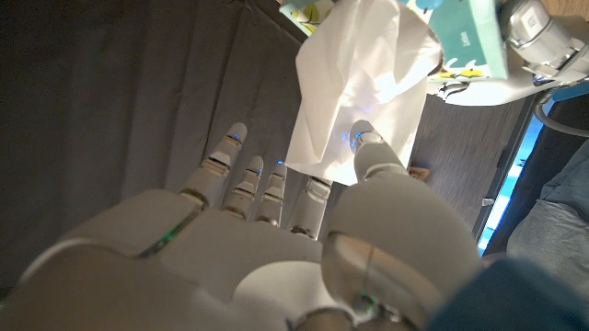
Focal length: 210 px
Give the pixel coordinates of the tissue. x=363, y=77
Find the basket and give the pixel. No basket in view, so I can't say.
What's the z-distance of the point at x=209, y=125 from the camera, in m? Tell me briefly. Its depth is about 0.579 metres.
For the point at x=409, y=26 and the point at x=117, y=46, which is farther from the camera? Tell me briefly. Looks like the point at x=117, y=46.
